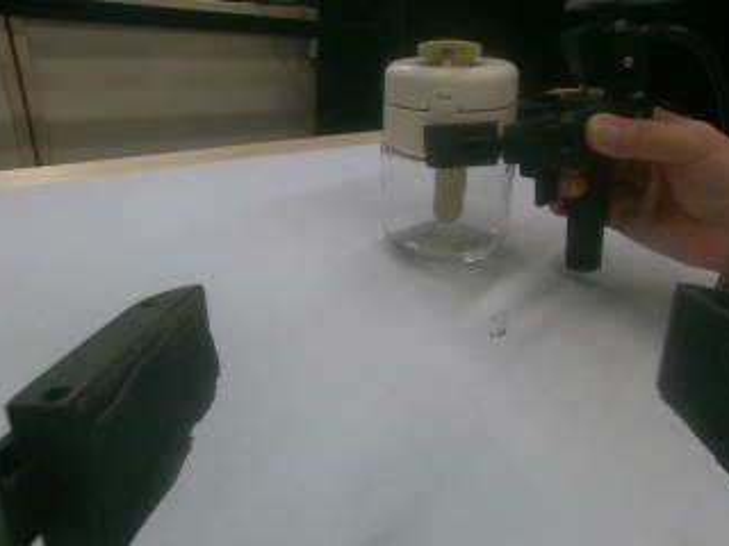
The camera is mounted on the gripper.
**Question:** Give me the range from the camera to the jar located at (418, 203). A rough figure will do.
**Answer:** I'd say 29 cm.

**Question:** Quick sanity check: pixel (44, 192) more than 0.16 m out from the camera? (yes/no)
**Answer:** Yes

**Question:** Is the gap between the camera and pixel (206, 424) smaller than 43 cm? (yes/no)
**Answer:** Yes

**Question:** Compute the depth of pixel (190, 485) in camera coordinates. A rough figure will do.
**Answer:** It's roughly 17 cm from the lens.

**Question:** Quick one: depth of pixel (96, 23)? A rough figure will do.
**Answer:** The depth is 127 cm.

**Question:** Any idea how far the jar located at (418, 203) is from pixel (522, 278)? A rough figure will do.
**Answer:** 9 cm or so.

